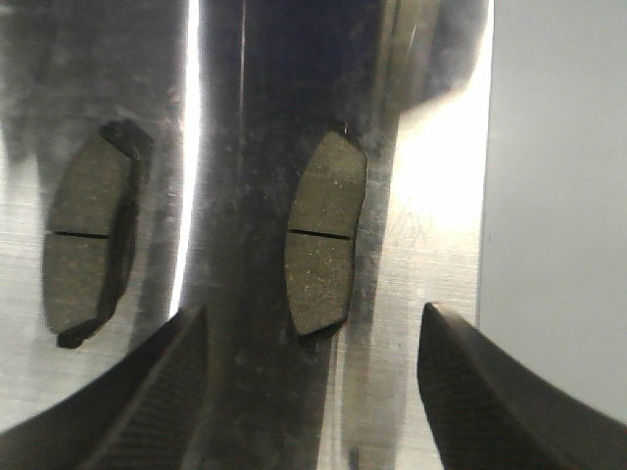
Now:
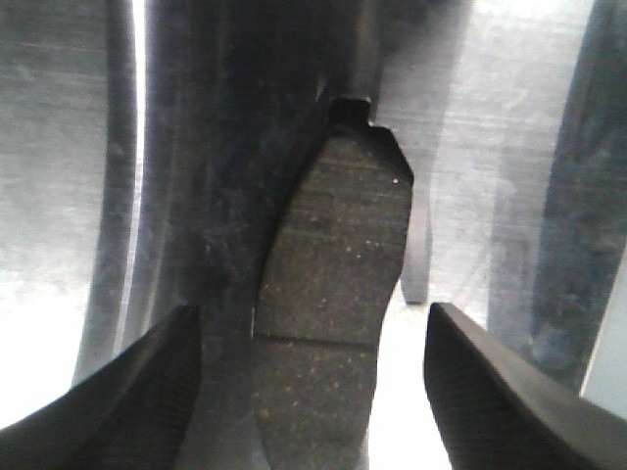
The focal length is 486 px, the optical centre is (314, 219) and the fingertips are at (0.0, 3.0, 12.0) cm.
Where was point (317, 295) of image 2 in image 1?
[320, 207]
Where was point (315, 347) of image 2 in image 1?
[319, 236]
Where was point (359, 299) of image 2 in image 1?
[341, 209]
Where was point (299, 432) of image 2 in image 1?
[309, 292]
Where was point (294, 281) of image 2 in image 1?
[309, 199]
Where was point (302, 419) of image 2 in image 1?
[311, 283]
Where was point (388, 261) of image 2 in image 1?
[355, 189]
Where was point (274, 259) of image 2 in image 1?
[300, 188]
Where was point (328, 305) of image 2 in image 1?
[326, 212]
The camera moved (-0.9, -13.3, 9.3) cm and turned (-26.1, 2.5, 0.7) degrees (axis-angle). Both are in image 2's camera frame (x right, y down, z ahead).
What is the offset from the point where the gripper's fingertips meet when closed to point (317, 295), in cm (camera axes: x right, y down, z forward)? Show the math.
In image 1: (320, 207)
Lens distortion: small
Corrected for the turn = (320, 207) rotated by (26.1, -2.5, -0.7) degrees = (296, -34)
Shift in y = -34 - 295 = -329 px
Pixels from centre = -34 - 219 = -253 px
Depth = (focal length · move down - pixels from centre · move ahead) / shift = (486 · (-13.3) - (-253) · 9.3) / (-329) = (-6463.8 - (-2352.9)) / (-329) = -4110.9 / (-329) = 12.5 cm
Right of the camera = (x - centre x) · depth / focal length = (317 - 314) · 12.5 / 486 = 0.1 cm
Down from the camera = (y - centre y) · depth / focal length = (295 - 219) · 12.5 / 486 = 2.0 cm
Offset = (right, down, depth) - fingertips = (0.1, 2.0, 12.5) - (0.0, 3.0, 12.0) = (0.1, -1.0, 0.5) cm
Between the fingers? maybe
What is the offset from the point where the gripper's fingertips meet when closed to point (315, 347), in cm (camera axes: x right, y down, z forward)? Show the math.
In image 1: (319, 236)
Lens distortion: small
Corrected for the turn = (319, 236) rotated by (26.1, -2.5, -0.7) degrees = (296, 2)
Shift in y = 2 - 347 = -345 px
Pixels from centre = 2 - 219 = -217 px
Depth = (focal length · move down - pixels from centre · move ahead) / shift = (486 · (-13.3) - (-217) · 9.3) / (-345) = (-6463.8 - (-2018.1)) / (-345) = -4445.7 / (-345) = 12.9 cm
Right of the camera = (x - centre x) · depth / focal length = (315 - 314) · 12.9 / 486 = 0.0 cm
Down from the camera = (y - centre y) · depth / focal length = (347 - 219) · 12.9 / 486 = 3.4 cm
Offset = (right, down, depth) - fingertips = (0.0, 3.4, 12.9) - (0.0, 3.0, 12.0) = (0.0, 0.4, 0.9) cm
Between the fingers? maybe
